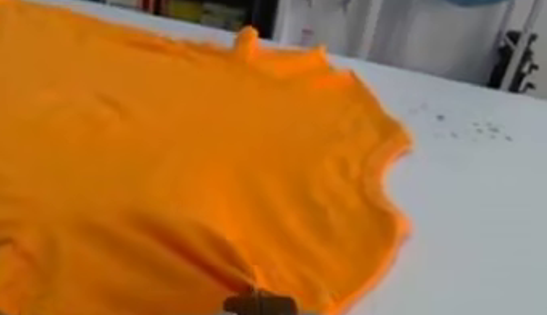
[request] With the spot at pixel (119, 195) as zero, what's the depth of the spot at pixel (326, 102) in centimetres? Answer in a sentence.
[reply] The additional distance from the camera to the spot at pixel (326, 102), beyond the spot at pixel (119, 195), is 21.1cm.
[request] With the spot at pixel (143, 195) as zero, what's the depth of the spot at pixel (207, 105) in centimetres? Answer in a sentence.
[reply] The additional distance from the camera to the spot at pixel (207, 105), beyond the spot at pixel (143, 195), is 15.2cm.
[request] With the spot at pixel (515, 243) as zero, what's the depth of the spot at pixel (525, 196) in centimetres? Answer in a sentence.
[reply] The additional distance from the camera to the spot at pixel (525, 196), beyond the spot at pixel (515, 243), is 6.8cm.
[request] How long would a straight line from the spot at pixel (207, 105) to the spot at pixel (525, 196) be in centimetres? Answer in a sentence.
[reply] The actual distance between the spot at pixel (207, 105) and the spot at pixel (525, 196) is close to 28.7cm.
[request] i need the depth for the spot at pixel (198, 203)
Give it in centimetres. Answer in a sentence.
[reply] The camera is separated from the spot at pixel (198, 203) by 34.7cm.
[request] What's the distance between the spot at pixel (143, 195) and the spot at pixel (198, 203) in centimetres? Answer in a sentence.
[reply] Taking depth into account, the spot at pixel (143, 195) and the spot at pixel (198, 203) are 3.7cm apart.
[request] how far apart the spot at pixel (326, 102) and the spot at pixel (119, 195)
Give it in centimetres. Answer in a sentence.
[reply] The direct distance between the spot at pixel (326, 102) and the spot at pixel (119, 195) works out to 27.5cm.
